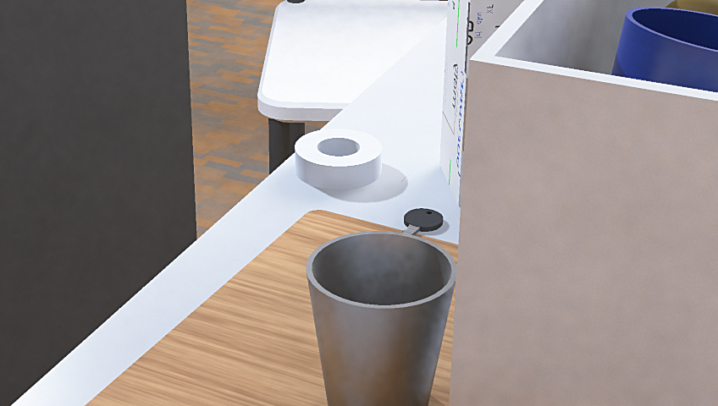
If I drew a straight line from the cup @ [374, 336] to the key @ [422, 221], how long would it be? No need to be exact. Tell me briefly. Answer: roughly 25 centimetres
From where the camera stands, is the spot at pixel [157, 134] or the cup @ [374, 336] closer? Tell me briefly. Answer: The cup @ [374, 336], I think.
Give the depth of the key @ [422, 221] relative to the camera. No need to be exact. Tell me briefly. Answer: Somewhere near 93 centimetres.
